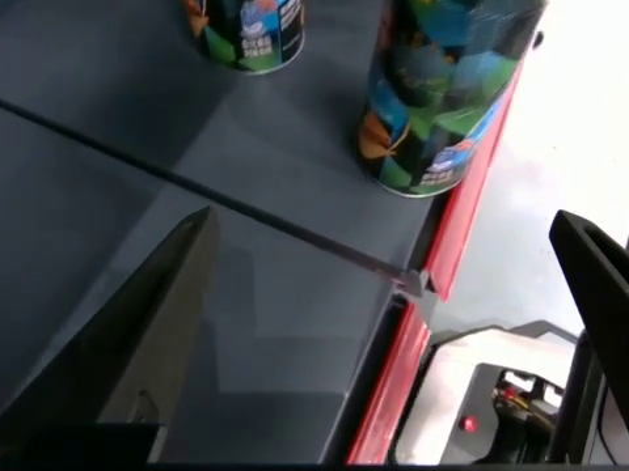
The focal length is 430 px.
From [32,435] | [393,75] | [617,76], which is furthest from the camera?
[617,76]

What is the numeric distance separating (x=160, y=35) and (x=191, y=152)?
91 mm

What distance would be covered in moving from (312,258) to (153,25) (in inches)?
7.39

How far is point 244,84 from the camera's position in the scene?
0.879ft

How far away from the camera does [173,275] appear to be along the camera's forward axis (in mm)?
100

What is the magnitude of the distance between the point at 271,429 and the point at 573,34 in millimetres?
1894

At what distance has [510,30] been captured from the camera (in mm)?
148

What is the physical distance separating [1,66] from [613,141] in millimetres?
1622

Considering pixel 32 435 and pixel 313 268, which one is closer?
pixel 32 435

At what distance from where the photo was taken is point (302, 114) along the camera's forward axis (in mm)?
259

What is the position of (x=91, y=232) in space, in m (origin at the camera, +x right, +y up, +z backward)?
(-0.110, 0.001, -0.227)

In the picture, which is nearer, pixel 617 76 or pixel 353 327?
pixel 353 327

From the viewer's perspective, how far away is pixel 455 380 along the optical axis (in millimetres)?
876

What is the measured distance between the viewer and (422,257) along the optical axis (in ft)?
0.74

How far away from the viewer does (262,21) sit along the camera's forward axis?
23.7 centimetres

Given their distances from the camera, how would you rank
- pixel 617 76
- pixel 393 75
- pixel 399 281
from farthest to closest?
1. pixel 617 76
2. pixel 399 281
3. pixel 393 75

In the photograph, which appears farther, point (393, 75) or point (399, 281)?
point (399, 281)

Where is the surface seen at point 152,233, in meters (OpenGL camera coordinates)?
(-0.081, 0.000, -0.227)

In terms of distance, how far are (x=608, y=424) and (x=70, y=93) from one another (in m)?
0.43

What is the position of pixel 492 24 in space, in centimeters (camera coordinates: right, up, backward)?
(6.1, 7.2, -14.4)

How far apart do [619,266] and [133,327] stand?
11.1 cm

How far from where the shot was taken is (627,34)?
1536mm

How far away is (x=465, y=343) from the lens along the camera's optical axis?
2.965 ft
